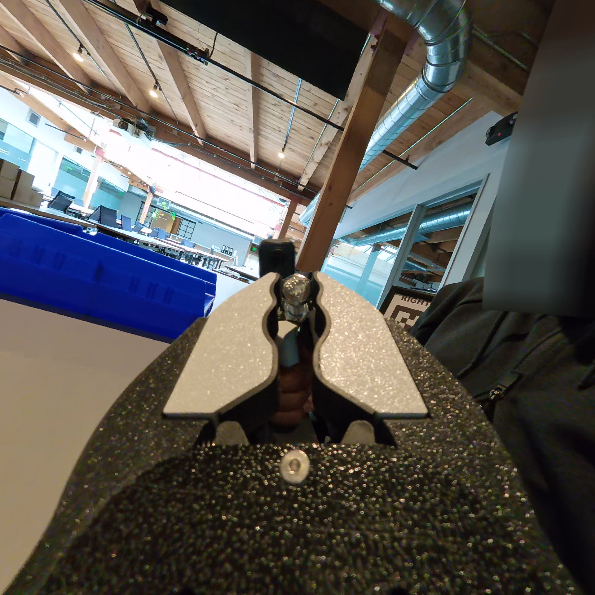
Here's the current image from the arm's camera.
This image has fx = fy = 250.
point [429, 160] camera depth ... 3.2 metres
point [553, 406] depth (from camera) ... 0.2 metres
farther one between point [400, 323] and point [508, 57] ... point [508, 57]
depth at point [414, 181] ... 3.4 metres
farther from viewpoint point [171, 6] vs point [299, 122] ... point [299, 122]
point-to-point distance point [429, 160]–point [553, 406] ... 3.8 metres
